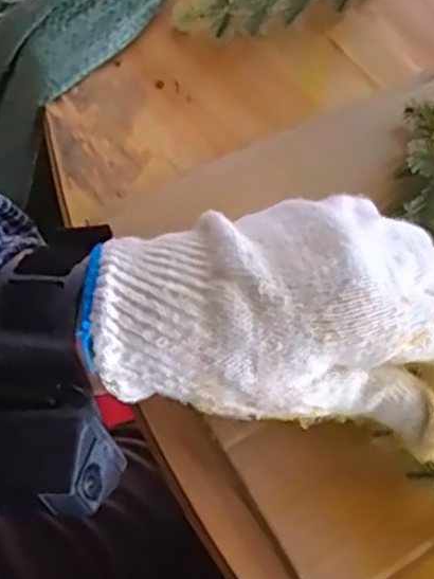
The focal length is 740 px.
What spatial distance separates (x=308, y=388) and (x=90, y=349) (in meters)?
0.076

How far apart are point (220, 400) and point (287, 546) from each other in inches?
3.09

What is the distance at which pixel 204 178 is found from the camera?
36.7 centimetres

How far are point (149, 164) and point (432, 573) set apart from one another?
22.7 cm

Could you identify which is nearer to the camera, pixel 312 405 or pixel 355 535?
pixel 312 405

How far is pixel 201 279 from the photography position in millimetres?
255

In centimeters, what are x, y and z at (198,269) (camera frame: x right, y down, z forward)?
(-0.6, -0.7, 25.8)

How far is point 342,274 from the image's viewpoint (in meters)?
0.249

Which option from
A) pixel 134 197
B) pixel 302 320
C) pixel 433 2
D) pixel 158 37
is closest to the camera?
pixel 302 320

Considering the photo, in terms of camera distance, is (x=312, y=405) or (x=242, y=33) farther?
(x=242, y=33)

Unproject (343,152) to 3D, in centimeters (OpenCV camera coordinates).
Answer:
(6.6, -7.1, 38.7)

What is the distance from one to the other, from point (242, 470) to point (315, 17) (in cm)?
26.7

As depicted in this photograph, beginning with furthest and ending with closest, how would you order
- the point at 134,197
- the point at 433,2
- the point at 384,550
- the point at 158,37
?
the point at 433,2 → the point at 158,37 → the point at 134,197 → the point at 384,550

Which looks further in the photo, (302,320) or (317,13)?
(317,13)

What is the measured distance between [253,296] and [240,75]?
20.1 centimetres

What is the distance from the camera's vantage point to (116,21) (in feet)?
1.299

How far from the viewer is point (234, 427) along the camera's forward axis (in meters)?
0.310

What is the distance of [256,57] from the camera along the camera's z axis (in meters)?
0.415

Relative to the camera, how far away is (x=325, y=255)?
25.5 centimetres

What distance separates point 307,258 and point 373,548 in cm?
12.6

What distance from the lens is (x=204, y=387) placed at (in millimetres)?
254

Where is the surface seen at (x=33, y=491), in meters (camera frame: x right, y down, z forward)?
(-0.060, 0.066, 0.244)

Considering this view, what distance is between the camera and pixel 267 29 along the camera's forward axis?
16.53 inches
